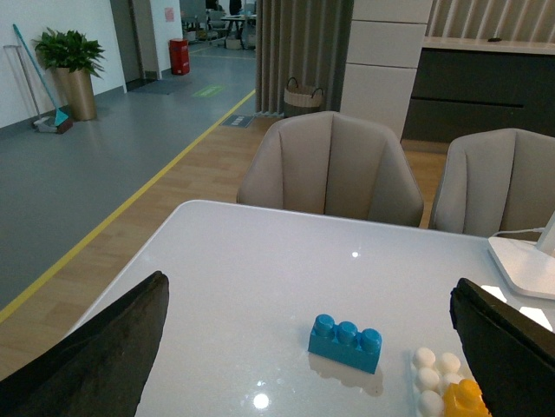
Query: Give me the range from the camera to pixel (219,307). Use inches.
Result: Maybe 22.2 in.
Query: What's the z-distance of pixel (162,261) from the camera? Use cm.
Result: 66.4 cm from the camera.
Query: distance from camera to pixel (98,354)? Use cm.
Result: The camera is 6.7 cm from pixel (98,354).
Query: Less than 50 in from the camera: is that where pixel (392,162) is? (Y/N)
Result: Y
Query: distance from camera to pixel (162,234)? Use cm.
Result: Roughly 74.0 cm from the viewpoint.
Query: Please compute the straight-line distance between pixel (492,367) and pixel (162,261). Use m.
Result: 0.645 m
